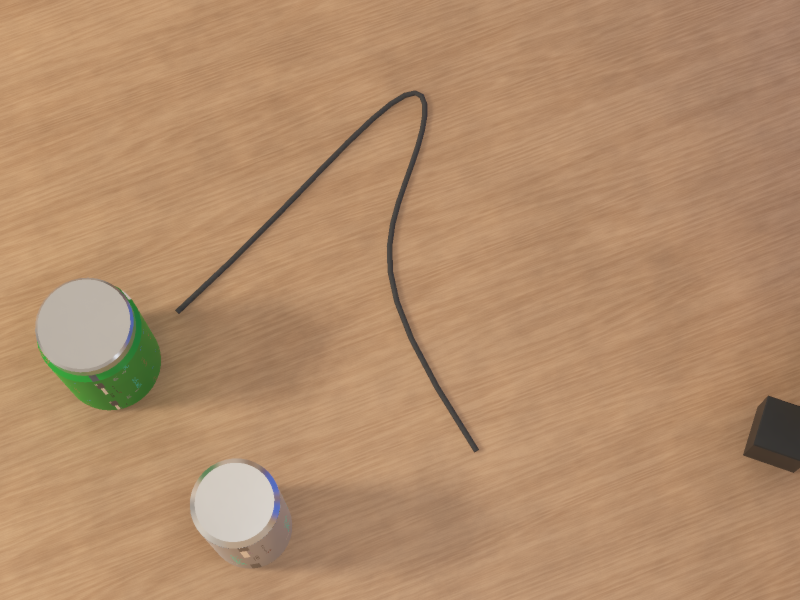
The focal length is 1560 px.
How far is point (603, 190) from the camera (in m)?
1.328
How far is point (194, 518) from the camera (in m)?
1.129
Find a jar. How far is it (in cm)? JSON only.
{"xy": [98, 343], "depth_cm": 116.8}
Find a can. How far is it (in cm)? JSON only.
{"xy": [241, 513], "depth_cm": 112.8}
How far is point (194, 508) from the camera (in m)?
1.129
